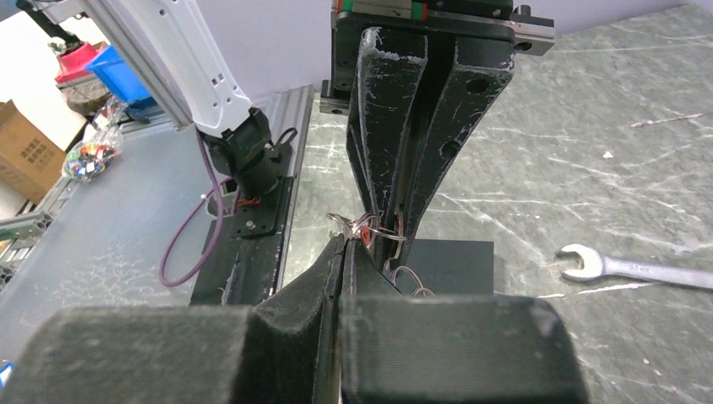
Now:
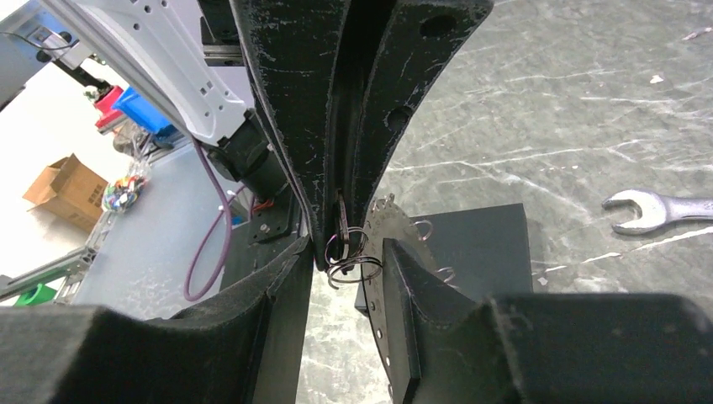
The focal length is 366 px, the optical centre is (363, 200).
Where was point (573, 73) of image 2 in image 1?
[545, 134]
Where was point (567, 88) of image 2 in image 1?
[539, 147]
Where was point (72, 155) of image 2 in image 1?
[10, 101]
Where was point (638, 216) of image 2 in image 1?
[581, 267]
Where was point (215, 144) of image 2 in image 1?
[219, 135]
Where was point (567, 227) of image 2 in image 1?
[525, 267]
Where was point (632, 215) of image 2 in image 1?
[577, 265]
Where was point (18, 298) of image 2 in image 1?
out of view
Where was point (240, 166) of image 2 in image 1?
[241, 161]
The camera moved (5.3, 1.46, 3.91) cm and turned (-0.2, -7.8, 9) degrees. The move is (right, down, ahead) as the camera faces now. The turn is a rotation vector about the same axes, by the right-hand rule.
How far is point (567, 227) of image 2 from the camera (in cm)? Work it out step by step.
Match in image 1: (525, 267)
Lens distortion: small
Corrected for the turn = (525, 267) rotated by (0.2, 7.8, -9) degrees = (598, 238)
Parallax in x = 598 − 567 = 31 px
Pixels from centre = 598 − 363 = 235 px
Depth = (focal length × move right − pixels from centre × move ahead) / parallax = (366 × 5.3 − 235 × 3.91) / 31 = (1939.8 − 918.85) / 31 = 1020.95 / 31 = 32.9 cm
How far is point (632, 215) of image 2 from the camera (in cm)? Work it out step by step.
Match in image 1: (577, 265)
Lens distortion: small
Corrected for the turn = (577, 265) rotated by (0.2, 7.8, -9) degrees = (658, 228)
Parallax in x = 658 − 632 = 26 px
Pixels from centre = 658 − 363 = 295 px
Depth = (focal length × move right − pixels from centre × move ahead) / parallax = (366 × 5.3 − 295 × 3.91) / 26 = (1939.8 − 1153.45) / 26 = 786.35 / 26 = 30.2 cm
